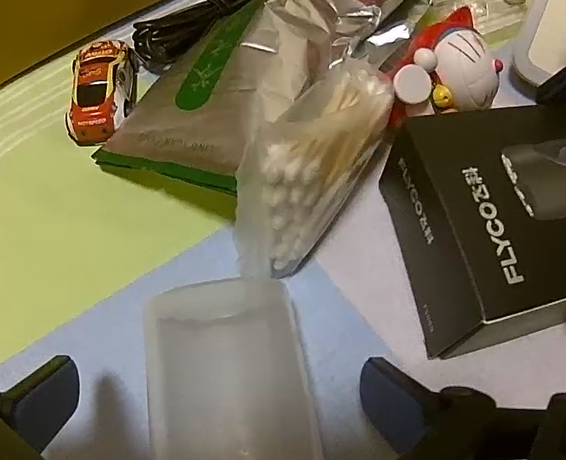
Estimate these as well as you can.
How far is the spot at pixel 471,330 from me, looking through this camera? Answer in cm. Format: JSON
Answer:
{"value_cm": 15.3}
How far is the spot at pixel 89,318 from me, looking through this camera? Answer in cm. Format: JSON
Answer:
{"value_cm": 18.6}
How far is the spot at pixel 152,351 from me, looking through this camera? Answer in cm. Format: JSON
Answer:
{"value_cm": 18.0}
